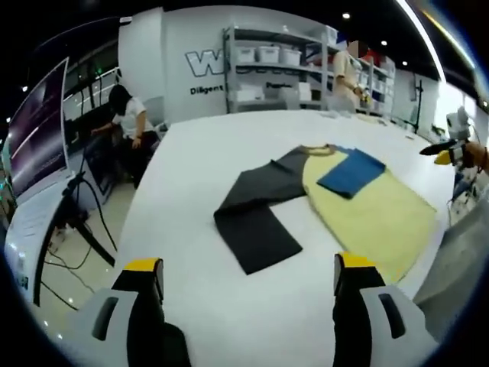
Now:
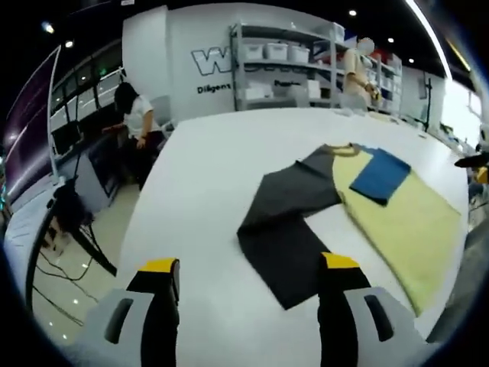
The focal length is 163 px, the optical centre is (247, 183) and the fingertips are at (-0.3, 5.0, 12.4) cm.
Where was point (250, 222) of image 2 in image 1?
[223, 208]
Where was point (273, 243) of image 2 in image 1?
[242, 225]
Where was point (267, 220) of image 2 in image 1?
[237, 207]
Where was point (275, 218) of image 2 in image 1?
[244, 206]
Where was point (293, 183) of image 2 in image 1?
[265, 178]
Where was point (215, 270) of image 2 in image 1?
[194, 245]
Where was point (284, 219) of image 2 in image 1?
[252, 207]
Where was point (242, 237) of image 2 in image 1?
[218, 220]
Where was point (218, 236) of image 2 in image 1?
[198, 220]
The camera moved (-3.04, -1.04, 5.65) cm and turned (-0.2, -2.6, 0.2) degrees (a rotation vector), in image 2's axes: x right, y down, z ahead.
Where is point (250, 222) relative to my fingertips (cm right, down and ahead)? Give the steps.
In image 1: (223, 208)
Lens distortion: small
Without the rotation = (223, 208) rotated by (0.2, 2.6, -0.2) degrees = (231, 207)
Shift in x = 231 - 250 = -19 px
Pixels from centre = 231 - 247 = -16 px
Depth = (focal length * move right - pixels from centre * move ahead) / shift = (163 * (-3.04) - (-16) * 5.65) / (-19) = (-495.52 - (-90.4)) / (-19) = -405.12 / (-19) = 21.3 cm
Right of the camera = (x - centre x) * depth / focal length = (250 - 247) * 21.3 / 163 = 0.4 cm
Down from the camera = (y - centre y) * depth / focal length = (222 - 183) * 21.3 / 163 = 5.1 cm
Offset = (right, down, depth) - fingertips = (0.4, 5.1, 21.3) - (-0.3, 5.0, 12.4) = (0.7, 0.1, 8.9) cm
If I closed now, would that point be between the fingertips? no
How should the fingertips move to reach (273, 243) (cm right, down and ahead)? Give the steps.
In image 1: (242, 225)
Lens distortion: too large to triangulate
Depth by eye ~ 19.5 cm
Right of the camera ~ 3.3 cm
Down from the camera ~ 7.6 cm
Offset = (right, down, depth) - fingertips = (3.3, 7.6, 19.5) - (-0.3, 5.0, 12.4) = (3.6, 2.6, 7.1) cm
If I closed now, would that point be between the fingertips? no
